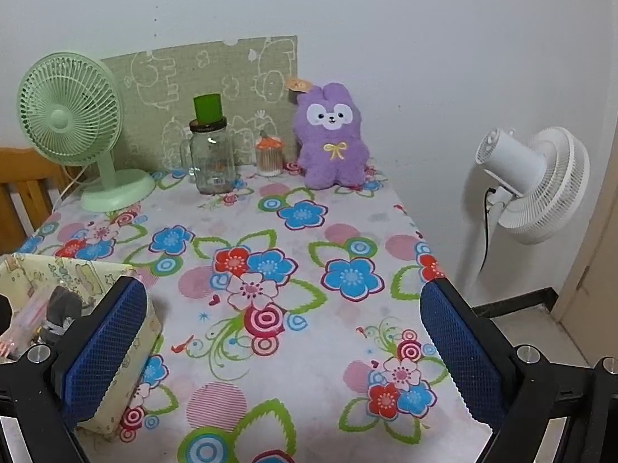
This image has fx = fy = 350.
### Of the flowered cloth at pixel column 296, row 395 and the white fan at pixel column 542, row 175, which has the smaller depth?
The flowered cloth

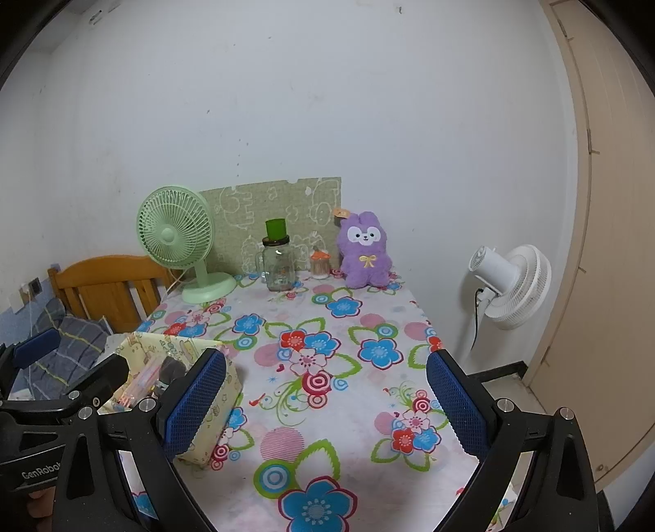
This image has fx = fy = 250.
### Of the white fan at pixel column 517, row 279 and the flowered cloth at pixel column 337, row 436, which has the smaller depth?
The flowered cloth

